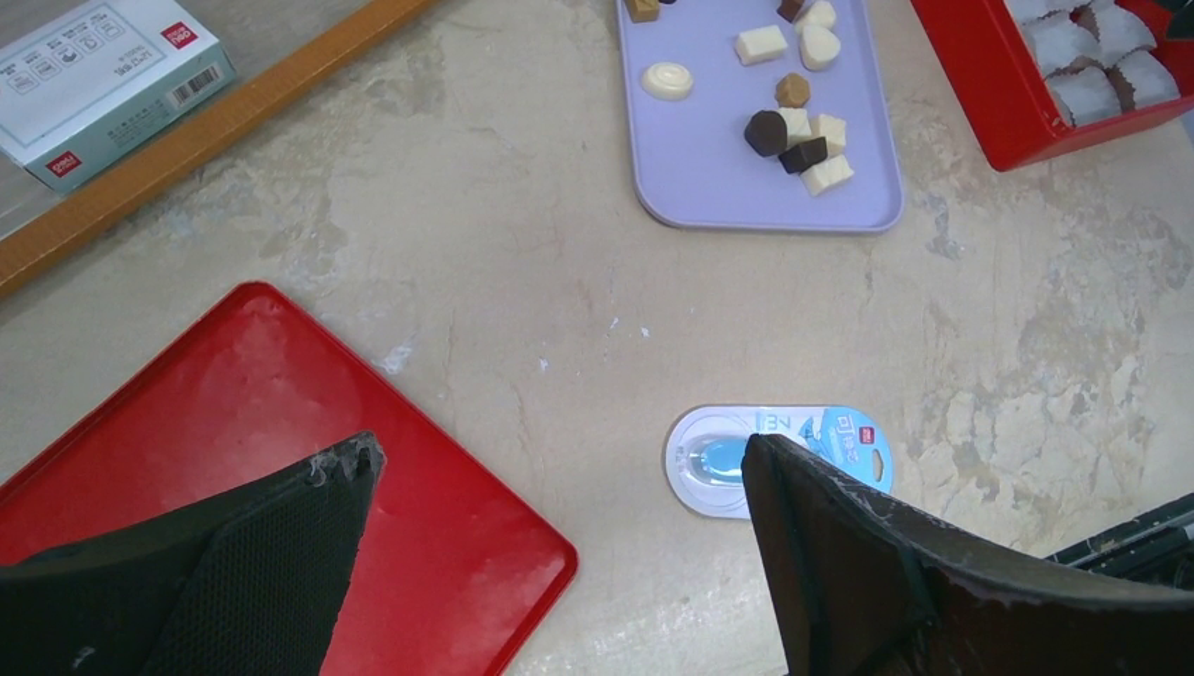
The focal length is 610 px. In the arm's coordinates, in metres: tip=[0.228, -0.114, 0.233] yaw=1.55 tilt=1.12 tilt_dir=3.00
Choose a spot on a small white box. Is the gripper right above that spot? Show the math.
Small white box: pixel (117, 66)
Spot straight below the gripper: (500, 486)
Error right in the picture ≈ -0.207 m
Error up in the picture ≈ 0.200 m
Picture right, in the arm's axes = (cos(yaw), sin(yaw)) = (cos(1.55), sin(1.55)) = (0.021, 1.000)
Picture up, in the arm's axes = (-sin(yaw), cos(yaw)) = (-1.000, 0.021)
Move = error right × picture right + error up × picture up = -0.207 × (0.021, 1.000) + 0.200 × (-1.000, 0.021) = (-0.204, -0.203) m
New position = tip + move = (0.228, -0.114) + (-0.204, -0.203) = (0.024, -0.317) m
Distance to move = √((-0.204)² + (-0.203)²) = 0.288 m
Lined up (within 0.02 m)? 0.288 ≥ 0.02, so no
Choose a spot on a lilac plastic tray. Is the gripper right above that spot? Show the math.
Lilac plastic tray: pixel (710, 186)
Spot straight below the gripper: (500, 486)
Error right in the picture ≈ 0.138 m
Error up in the picture ≈ 0.212 m
Picture right, in the arm's axes = (cos(yaw), sin(yaw)) = (cos(1.55), sin(1.55)) = (0.021, 1.000)
Picture up, in the arm's axes = (-sin(yaw), cos(yaw)) = (-1.000, 0.021)
Move = error right × picture right + error up × picture up = 0.138 × (0.021, 1.000) + 0.212 × (-1.000, 0.021) = (-0.209, 0.142) m
New position = tip + move = (0.228, -0.114) + (-0.209, 0.142) = (0.019, 0.028) m
Distance to move = √((-0.209)² + 0.142²) = 0.253 m
Lined up (within 0.02 m)? 0.253 ≥ 0.02, so no
